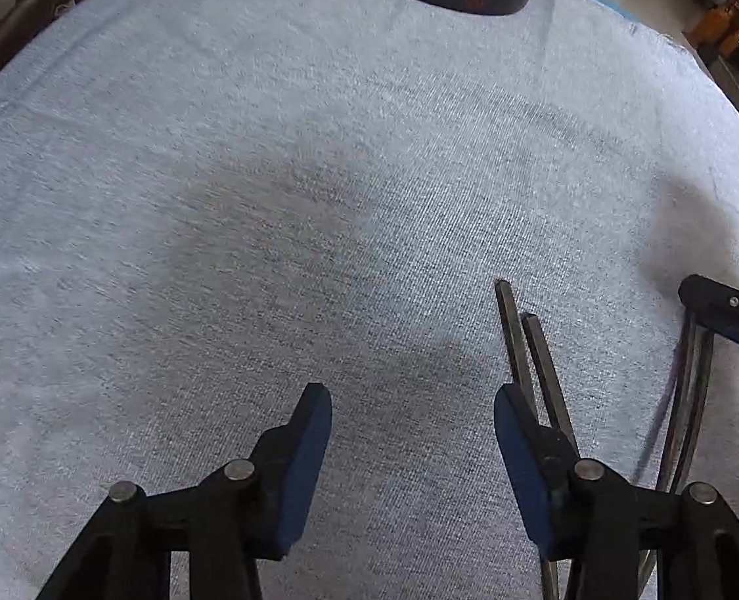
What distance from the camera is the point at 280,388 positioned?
148mm

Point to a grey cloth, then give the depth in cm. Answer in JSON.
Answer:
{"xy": [213, 155], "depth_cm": 17.4}

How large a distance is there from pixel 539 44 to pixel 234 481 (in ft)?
1.085

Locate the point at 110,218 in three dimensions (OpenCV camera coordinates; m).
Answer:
(-0.122, -0.037, 0.157)

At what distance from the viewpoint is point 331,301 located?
16.1 centimetres

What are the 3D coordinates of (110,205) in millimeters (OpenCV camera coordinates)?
(-124, -43, 159)

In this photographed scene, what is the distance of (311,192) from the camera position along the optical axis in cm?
17.5

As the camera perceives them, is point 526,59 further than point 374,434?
Yes

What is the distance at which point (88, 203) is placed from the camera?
158 mm

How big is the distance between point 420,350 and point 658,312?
0.470 ft

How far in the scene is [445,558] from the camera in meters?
0.134

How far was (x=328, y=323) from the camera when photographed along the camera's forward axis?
15.8cm

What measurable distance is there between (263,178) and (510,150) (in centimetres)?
13.1

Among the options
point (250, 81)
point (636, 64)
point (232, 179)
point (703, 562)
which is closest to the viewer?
point (703, 562)

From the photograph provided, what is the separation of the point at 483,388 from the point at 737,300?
0.148 metres

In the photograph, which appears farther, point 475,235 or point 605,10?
point 605,10

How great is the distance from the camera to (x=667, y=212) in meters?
0.210

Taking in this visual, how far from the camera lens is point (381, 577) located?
0.423 ft
